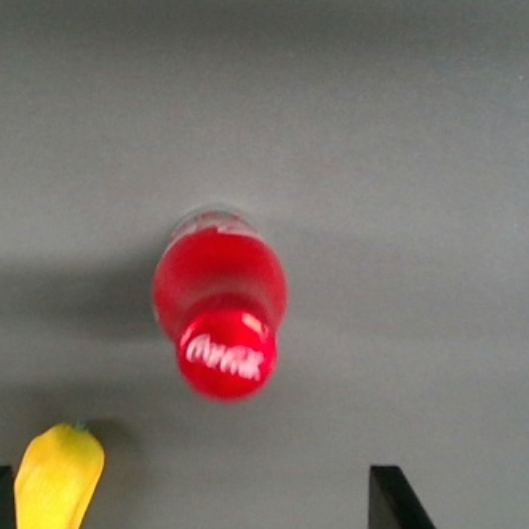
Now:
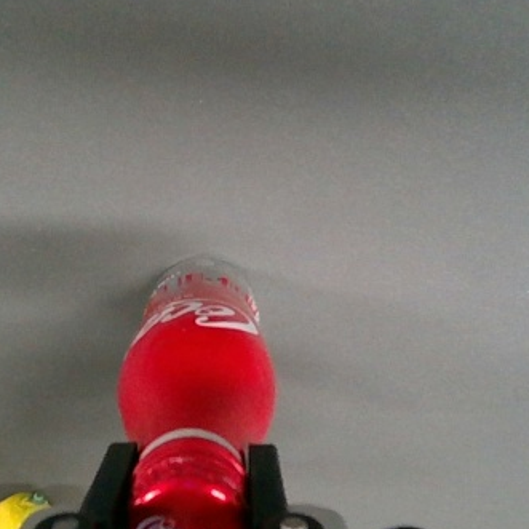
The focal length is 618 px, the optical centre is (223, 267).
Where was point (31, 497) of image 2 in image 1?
[73, 426]
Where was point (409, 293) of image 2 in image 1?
[407, 231]
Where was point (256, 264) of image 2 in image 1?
[266, 209]
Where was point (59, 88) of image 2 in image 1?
[87, 58]
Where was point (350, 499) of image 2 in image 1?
[362, 426]
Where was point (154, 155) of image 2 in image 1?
[172, 114]
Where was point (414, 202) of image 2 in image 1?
[407, 148]
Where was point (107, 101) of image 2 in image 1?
[129, 68]
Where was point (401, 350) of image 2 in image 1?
[402, 285]
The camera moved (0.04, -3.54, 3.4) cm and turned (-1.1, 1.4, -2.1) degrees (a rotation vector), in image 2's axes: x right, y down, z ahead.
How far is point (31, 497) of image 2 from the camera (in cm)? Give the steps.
In image 1: (73, 426)
Lens distortion: small
With the camera's turn undone = (73, 426) rotated by (1.1, -1.4, 2.1) degrees = (52, 409)
Disparity in y = 409 - 497 = -88 px
Pixels from centre = 409 - 267 = 142 px
Depth = (focal length * move down - pixels from centre * move ahead) / disparity = (618 * (-3.54) - 142 * 3.4) / (-88) = (-2187.72 - 482.8) / (-88) = -2670.52 / (-88) = 30.3 cm
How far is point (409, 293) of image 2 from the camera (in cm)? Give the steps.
In image 1: (407, 231)
Lens distortion: small
With the camera's turn undone = (407, 231) rotated by (1.1, -1.4, 2.1) degrees = (392, 226)
Disparity in y = 226 - 293 = -67 px
Pixels from centre = 226 - 267 = -41 px
Depth = (focal length * move down - pixels from centre * move ahead) / disparity = (618 * (-3.54) - (-41) * 3.4) / (-67) = (-2187.72 - (-139.4)) / (-67) = -2048.32 / (-67) = 30.6 cm
